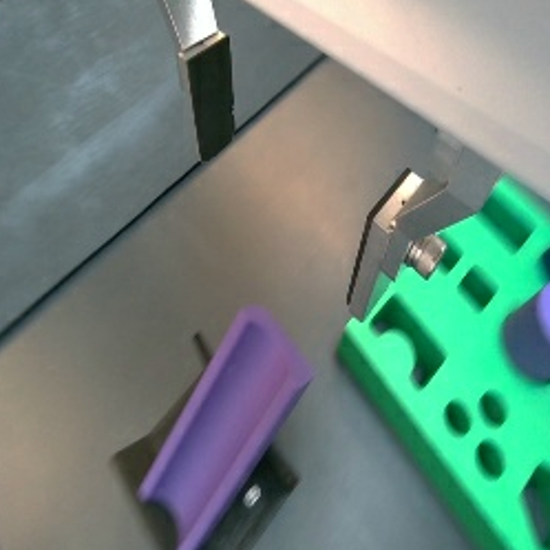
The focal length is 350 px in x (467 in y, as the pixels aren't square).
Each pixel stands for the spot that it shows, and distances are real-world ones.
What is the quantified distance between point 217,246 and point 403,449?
252mm

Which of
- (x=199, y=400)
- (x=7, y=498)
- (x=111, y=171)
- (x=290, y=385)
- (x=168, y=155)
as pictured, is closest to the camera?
(x=290, y=385)

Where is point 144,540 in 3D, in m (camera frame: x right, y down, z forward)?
(-0.114, 0.175, 0.296)

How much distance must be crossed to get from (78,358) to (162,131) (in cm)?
21.7

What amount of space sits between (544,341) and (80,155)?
0.457 metres

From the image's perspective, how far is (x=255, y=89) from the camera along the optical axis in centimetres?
46.8

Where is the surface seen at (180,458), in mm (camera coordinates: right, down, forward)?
(-76, 111, 274)

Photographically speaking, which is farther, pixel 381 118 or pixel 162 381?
pixel 381 118

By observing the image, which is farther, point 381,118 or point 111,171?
point 381,118

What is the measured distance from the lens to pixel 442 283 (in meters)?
0.336

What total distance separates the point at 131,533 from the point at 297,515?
147 millimetres

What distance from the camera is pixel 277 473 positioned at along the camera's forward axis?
29.4 cm

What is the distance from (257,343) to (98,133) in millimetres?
275

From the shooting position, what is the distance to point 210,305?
1.234 ft

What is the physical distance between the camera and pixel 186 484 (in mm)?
281

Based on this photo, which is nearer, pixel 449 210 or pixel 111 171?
pixel 449 210

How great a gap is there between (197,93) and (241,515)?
0.268 m

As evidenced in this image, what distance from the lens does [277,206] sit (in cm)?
42.4

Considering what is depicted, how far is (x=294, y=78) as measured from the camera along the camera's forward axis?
498mm

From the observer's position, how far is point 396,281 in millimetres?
335

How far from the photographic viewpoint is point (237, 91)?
456 millimetres

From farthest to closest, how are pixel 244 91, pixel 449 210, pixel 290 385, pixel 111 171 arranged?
pixel 244 91
pixel 111 171
pixel 290 385
pixel 449 210

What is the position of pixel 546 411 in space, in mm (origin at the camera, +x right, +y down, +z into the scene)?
(229, 87, 295)
